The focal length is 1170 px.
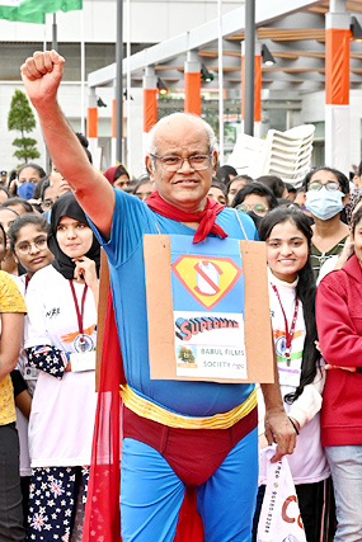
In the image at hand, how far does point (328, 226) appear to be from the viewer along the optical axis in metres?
6.63

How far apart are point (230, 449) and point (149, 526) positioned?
0.38 meters

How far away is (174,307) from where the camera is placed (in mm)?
3943

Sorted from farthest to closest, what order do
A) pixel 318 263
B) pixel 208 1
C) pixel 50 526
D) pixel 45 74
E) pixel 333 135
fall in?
pixel 208 1 > pixel 333 135 > pixel 318 263 > pixel 50 526 > pixel 45 74

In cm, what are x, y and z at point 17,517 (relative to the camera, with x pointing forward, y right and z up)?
(501, -70, -105)

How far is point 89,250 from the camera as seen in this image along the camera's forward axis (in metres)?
5.16

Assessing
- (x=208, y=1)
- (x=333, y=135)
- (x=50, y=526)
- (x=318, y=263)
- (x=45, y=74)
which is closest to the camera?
(x=45, y=74)

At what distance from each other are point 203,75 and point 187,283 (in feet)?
83.2

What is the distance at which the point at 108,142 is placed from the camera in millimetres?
47284

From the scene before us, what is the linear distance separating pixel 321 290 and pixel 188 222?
119 cm

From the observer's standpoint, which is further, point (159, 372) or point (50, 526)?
point (50, 526)

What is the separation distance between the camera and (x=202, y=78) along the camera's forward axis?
98.3ft

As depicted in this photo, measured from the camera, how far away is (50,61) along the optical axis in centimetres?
361

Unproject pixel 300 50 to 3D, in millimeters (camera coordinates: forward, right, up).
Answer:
(26804, 2752, 5093)

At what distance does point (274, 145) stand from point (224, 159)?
2086 cm

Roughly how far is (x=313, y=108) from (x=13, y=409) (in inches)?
1795

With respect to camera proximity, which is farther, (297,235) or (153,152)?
(297,235)

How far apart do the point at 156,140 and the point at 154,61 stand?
27.6m

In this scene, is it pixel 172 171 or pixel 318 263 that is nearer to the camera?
pixel 172 171

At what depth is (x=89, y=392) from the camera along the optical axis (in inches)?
206

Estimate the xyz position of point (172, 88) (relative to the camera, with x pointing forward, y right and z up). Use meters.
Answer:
(41.53, -0.32, 6.53)

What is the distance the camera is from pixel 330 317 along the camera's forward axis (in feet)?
16.4

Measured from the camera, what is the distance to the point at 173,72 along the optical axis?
33.2 metres
